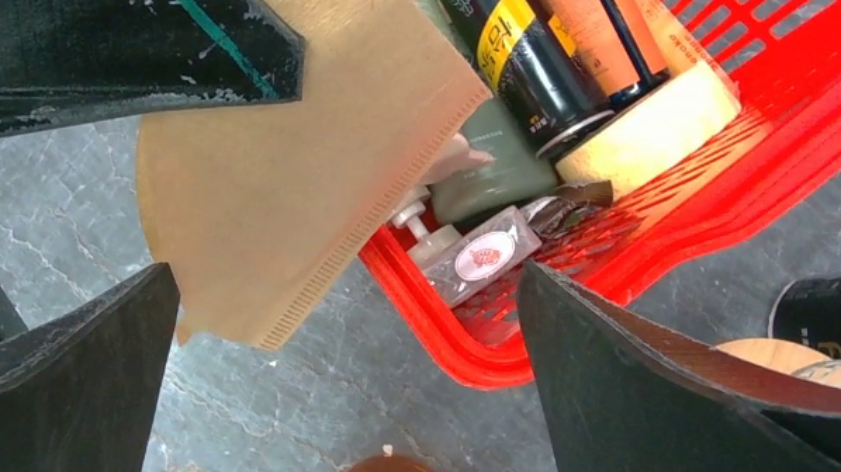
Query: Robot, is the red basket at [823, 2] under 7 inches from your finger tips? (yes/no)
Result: no
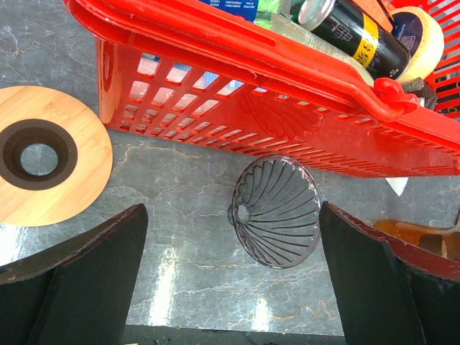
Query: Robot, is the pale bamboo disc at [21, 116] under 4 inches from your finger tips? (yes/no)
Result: no
